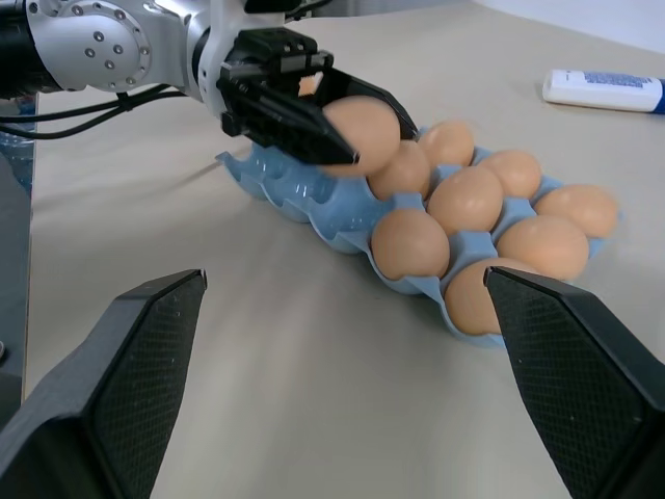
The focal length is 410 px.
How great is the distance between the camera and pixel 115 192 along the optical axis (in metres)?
0.338

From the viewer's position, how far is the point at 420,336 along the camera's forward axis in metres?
0.224

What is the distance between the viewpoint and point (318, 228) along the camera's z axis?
247mm

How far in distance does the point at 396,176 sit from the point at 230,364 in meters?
0.144

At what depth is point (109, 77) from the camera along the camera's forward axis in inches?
9.99

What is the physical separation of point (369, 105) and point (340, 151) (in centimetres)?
3.9

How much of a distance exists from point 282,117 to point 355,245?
83 mm

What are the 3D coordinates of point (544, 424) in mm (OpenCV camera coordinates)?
(42, 34, 78)

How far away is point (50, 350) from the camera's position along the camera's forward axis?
22.3 centimetres

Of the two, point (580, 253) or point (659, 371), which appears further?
point (580, 253)

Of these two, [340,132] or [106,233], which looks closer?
[340,132]

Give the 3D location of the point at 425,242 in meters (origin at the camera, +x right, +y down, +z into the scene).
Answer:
(0.051, -0.004, 0.210)

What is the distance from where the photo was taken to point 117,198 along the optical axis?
13.03 inches

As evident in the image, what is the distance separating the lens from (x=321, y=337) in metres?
0.224

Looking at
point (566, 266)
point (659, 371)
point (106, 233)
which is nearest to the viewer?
point (659, 371)

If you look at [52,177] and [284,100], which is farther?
[52,177]

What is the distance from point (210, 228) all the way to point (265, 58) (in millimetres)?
126

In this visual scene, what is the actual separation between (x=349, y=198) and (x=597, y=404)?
19.2 centimetres

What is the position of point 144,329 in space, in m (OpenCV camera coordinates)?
(-0.031, 0.013, 0.070)

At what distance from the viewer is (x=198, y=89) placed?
259 mm

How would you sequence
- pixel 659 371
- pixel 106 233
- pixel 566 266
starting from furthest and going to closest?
pixel 106 233 > pixel 566 266 > pixel 659 371

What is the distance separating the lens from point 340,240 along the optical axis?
24.8cm
